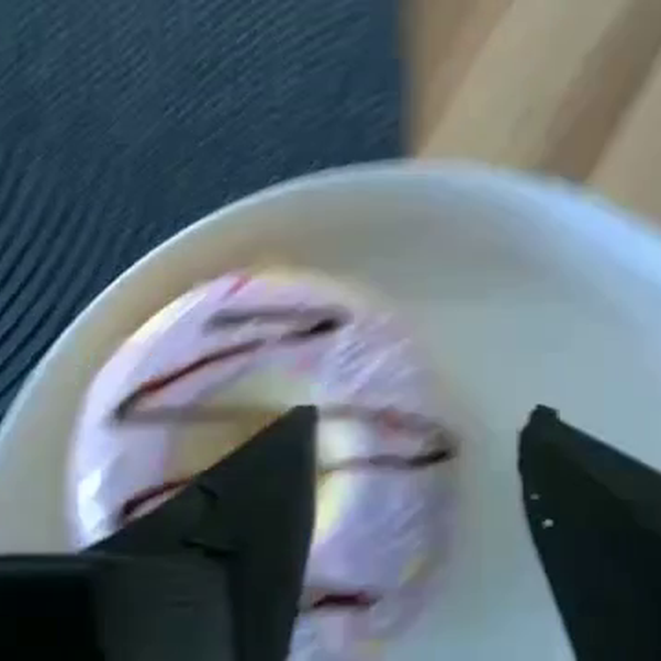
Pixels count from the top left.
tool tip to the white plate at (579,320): 68 millimetres
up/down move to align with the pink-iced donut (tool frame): up 8 millimetres
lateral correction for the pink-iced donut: left 34 millimetres
